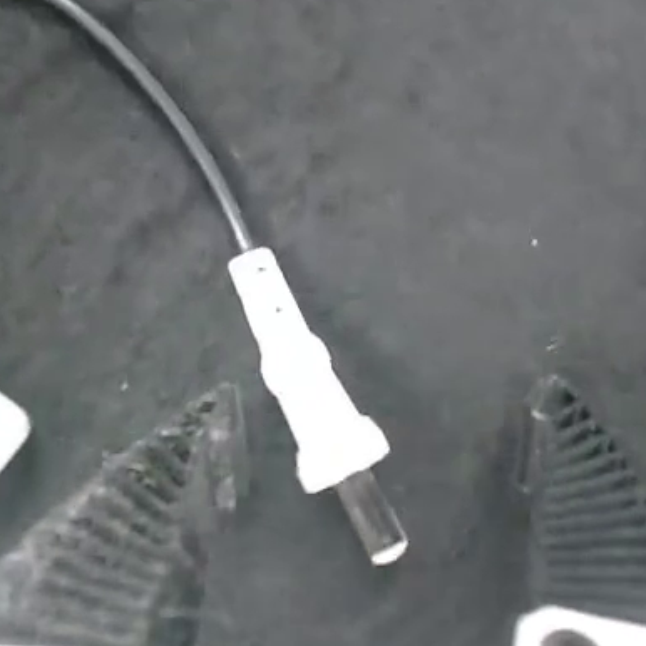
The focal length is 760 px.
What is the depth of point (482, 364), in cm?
13.8
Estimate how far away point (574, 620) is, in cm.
7.7
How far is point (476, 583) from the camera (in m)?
0.144
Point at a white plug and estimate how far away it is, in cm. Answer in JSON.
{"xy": [340, 440], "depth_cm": 12.5}
